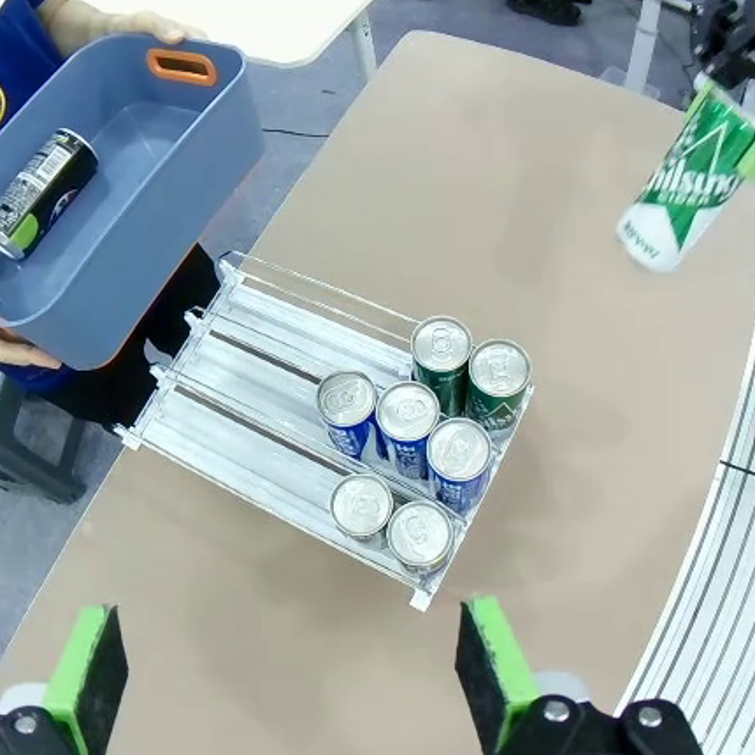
1. If y increases upward from the bottom of the image, is the y of the green can at (497, 364) minus the y of the black can at (53, 176) positive or negative?
negative
2. If the black can at (53, 176) tows the green can at (497, 364) behind it, which way is the pair heading in the image, left or right?
left
3. If you cut the photo in half but wanted to keep the black can at (53, 176), which half would you throw away, right or left?
right
